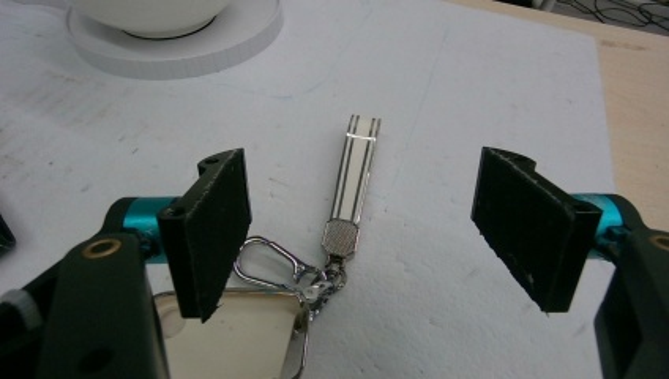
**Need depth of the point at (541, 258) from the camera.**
Approx. 0.082 m

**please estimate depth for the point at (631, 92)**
Approx. 0.253 m

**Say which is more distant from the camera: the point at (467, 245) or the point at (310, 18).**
The point at (310, 18)

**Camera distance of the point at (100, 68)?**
Approx. 0.245 m

